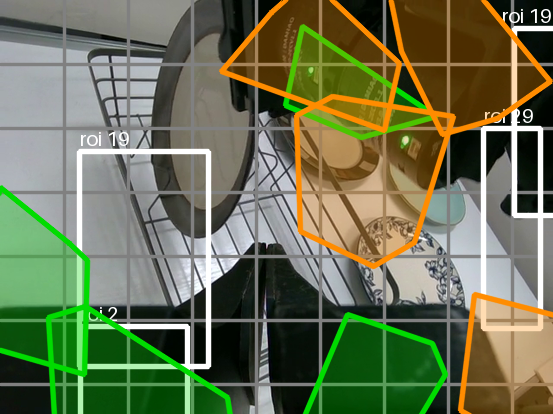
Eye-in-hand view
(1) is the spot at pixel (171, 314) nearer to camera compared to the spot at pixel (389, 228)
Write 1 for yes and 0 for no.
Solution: 1
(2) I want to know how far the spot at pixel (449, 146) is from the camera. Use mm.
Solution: Approx. 115 millimeters.
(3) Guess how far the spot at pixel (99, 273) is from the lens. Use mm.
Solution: Approx. 373 millimeters.
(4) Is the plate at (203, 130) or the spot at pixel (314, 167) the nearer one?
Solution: The plate at (203, 130).
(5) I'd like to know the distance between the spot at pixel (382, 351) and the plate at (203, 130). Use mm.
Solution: Approx. 307 millimeters.
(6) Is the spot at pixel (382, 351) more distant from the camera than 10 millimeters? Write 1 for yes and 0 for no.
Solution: 1
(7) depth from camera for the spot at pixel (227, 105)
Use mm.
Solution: Approx. 277 millimeters.
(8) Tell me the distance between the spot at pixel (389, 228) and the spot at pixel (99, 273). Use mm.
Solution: Approx. 451 millimeters.
